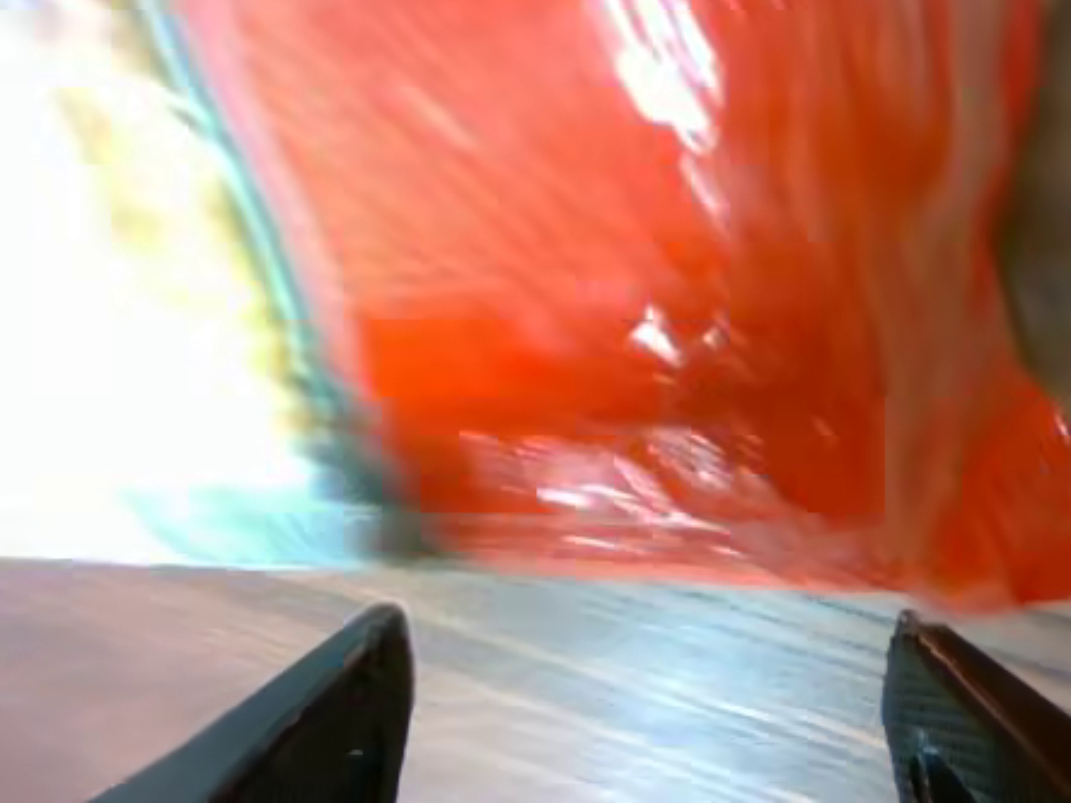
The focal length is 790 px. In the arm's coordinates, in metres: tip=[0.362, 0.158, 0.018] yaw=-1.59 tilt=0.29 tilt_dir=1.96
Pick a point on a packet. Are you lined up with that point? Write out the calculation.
Packet: pixel (678, 274)
Going straight down, the gripper lands at: (687, 525)
Error right in the image ≈ -0.003 m
Error up in the image ≈ 0.040 m
Image right, in the arm's axes = (cos(yaw), sin(yaw)) = (cos(-1.59), sin(-1.59)) = (-0.019, -1.000)
Image up, in the arm's axes = (-sin(yaw), cos(yaw)) = (1.000, -0.019)
Move = error right * image right + error up * image up = -0.003 * (-0.019, -1.000) + 0.040 * (1.000, -0.019) = (0.040, 0.002) m
Goal = tip + move = (0.362, 0.158) + (0.040, 0.002) = (0.402, 0.160) m
Length of the move = sqrt(0.040^2 + 0.002^2) = 0.040 m
Lined up (within 0.02 m)? 0.040 >= 0.02, so no
